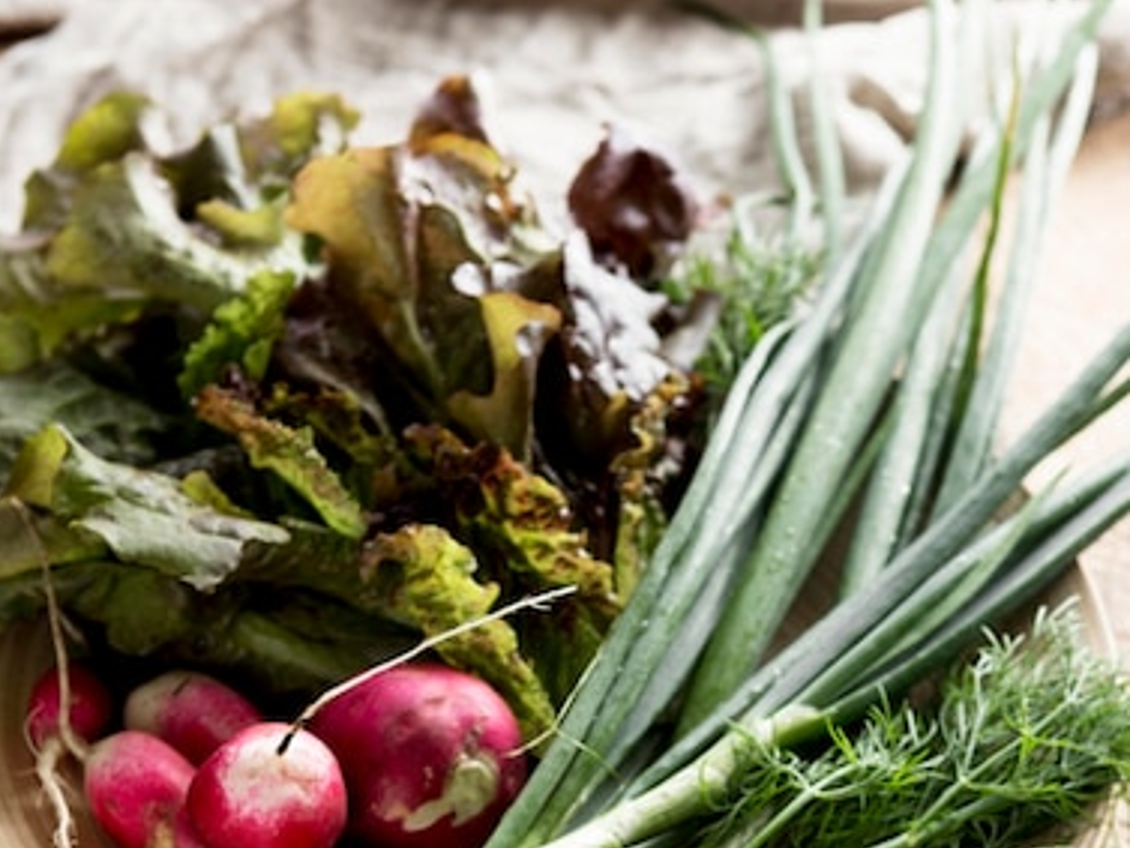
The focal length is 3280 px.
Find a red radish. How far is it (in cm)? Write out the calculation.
Pixel: (424, 759)
Opposite edges: (358, 681), (487, 837)
Span in pixels = √((487 - 358)² + (837 - 681)²) = 202 px
Actual span ≈ 4.9 cm
Depth = focal length × actual span / span in pixels = 3280 × 4.9 / 202 = 79.6 cm
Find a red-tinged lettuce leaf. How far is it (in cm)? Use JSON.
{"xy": [133, 235], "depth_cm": 86.0}
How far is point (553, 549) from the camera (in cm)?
82.1
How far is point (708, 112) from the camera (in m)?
1.10
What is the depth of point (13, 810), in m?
0.81
